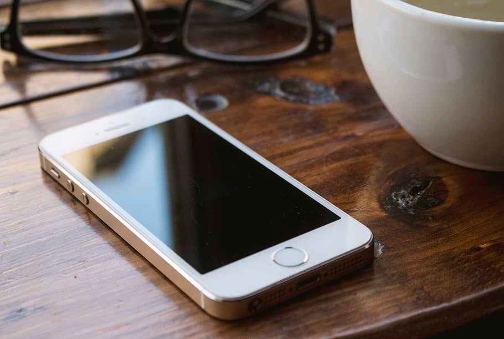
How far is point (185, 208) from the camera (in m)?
0.39
